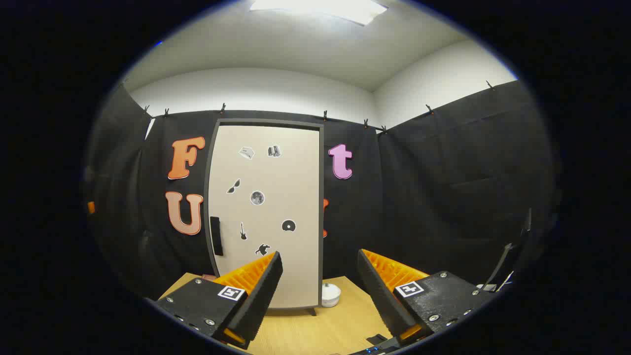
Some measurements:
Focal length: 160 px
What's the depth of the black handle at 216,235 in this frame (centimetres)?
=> 38.3cm.
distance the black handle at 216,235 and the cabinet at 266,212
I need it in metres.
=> Somewhere around 0.189m.
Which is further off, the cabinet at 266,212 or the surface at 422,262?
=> The surface at 422,262, it's more distant.
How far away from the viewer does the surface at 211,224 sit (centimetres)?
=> Close to 38.6cm.
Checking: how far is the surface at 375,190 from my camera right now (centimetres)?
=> Its depth is about 126.0cm.
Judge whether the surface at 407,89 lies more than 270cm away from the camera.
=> No.
